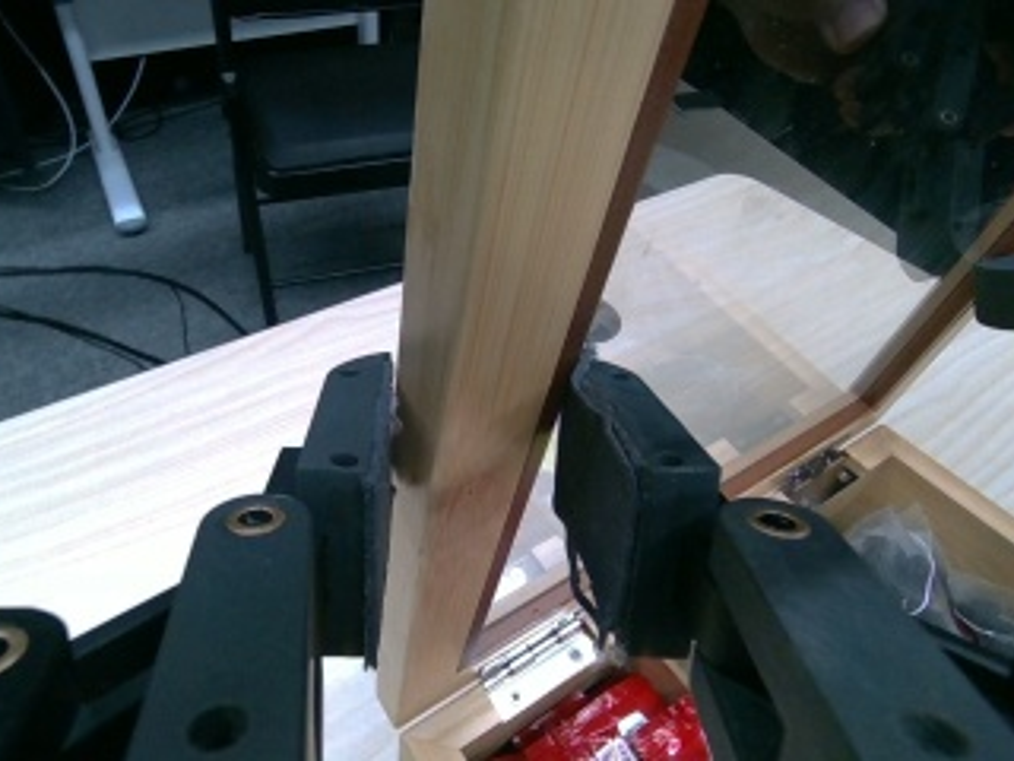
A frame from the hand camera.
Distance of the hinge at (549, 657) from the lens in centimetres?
20.7 cm.
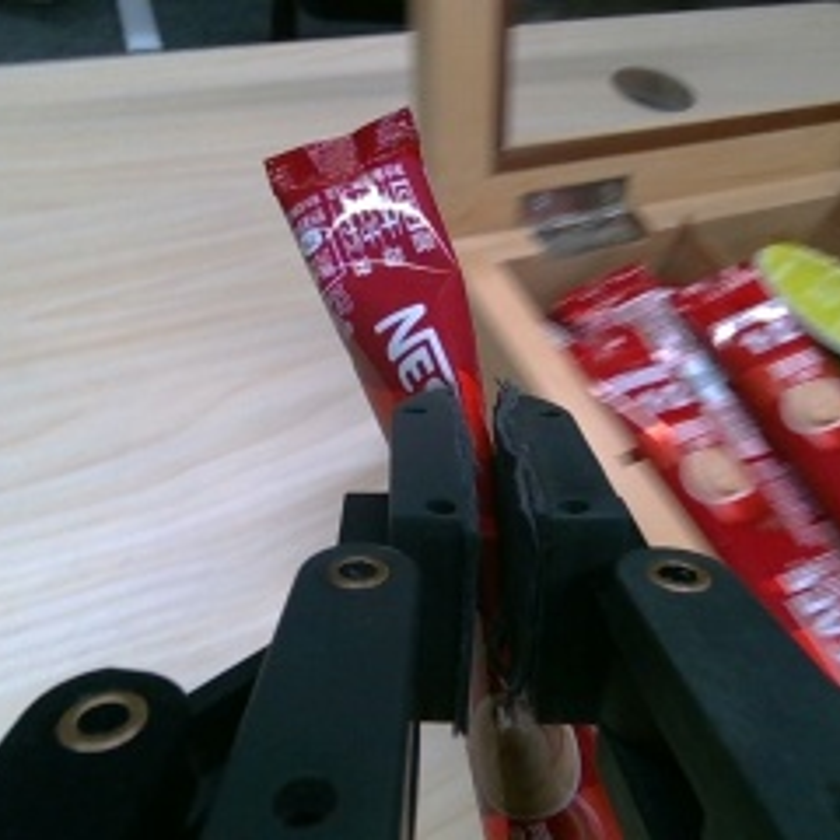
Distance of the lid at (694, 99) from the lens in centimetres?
44.1 cm.
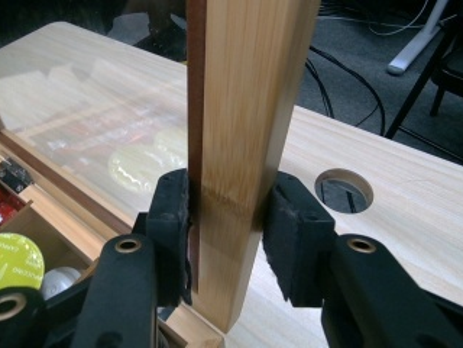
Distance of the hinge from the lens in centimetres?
22.7 cm.
